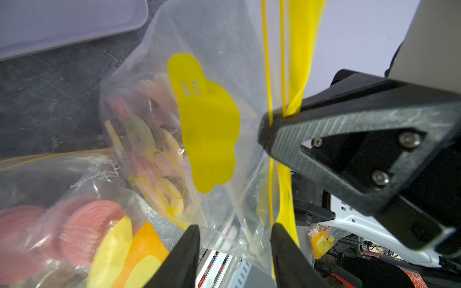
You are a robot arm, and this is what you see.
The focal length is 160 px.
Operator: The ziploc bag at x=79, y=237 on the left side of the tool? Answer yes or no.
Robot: Yes
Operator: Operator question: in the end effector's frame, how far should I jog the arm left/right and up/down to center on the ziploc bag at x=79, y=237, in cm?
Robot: Left by 11.3 centimetres, down by 2.5 centimetres
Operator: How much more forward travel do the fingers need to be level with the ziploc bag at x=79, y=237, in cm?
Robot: 1.4 centimetres
